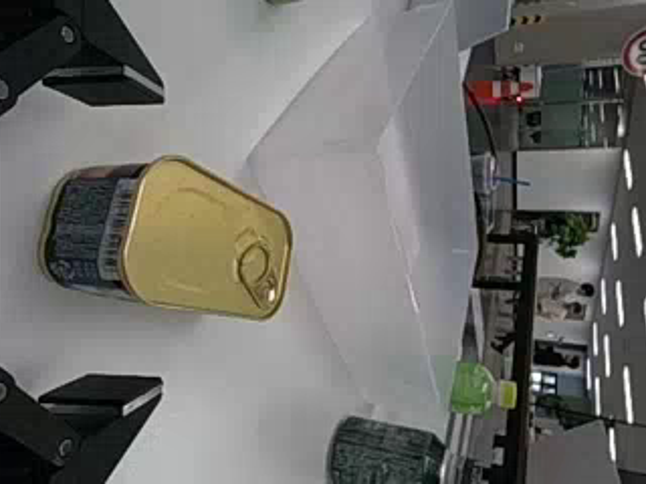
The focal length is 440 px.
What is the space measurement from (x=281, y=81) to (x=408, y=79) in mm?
91

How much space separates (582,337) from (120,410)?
8890 millimetres

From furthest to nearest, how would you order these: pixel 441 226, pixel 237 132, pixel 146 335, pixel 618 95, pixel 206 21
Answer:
pixel 618 95 → pixel 441 226 → pixel 237 132 → pixel 206 21 → pixel 146 335

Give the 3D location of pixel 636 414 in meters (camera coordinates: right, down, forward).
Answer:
(4.155, 2.298, 5.382)

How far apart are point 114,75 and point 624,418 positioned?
7.71 metres

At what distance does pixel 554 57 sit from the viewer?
6.87 metres

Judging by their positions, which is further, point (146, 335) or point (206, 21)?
point (206, 21)

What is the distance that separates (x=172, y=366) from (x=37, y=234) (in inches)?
3.78

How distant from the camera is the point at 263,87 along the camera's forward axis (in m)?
0.30

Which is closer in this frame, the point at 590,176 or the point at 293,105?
the point at 293,105

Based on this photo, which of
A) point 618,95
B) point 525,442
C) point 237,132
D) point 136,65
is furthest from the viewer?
point 618,95

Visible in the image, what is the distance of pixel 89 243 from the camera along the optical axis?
0.534 feet

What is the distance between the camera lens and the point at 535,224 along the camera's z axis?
8.49 meters

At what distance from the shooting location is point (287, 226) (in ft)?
0.78

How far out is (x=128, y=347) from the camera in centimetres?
21.1

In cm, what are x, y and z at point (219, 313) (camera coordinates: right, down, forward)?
(-4.5, 3.2, 19.7)

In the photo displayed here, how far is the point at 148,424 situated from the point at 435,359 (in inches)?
13.70

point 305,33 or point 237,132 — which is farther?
point 305,33

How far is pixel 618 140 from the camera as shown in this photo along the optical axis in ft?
25.00

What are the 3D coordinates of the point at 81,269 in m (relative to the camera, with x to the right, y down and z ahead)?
(-0.086, 0.010, 0.164)

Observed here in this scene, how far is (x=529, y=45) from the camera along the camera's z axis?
6917 mm

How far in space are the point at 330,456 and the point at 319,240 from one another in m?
0.22

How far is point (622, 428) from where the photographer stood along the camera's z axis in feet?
18.82
